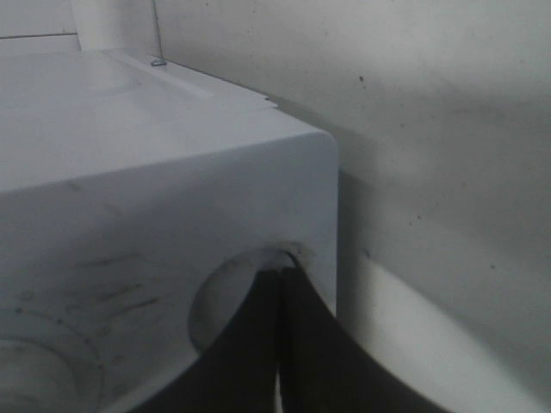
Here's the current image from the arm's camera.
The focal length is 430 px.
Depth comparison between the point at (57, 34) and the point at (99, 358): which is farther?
the point at (57, 34)
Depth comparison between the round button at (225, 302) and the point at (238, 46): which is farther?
the point at (238, 46)
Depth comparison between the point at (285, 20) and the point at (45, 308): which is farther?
the point at (285, 20)
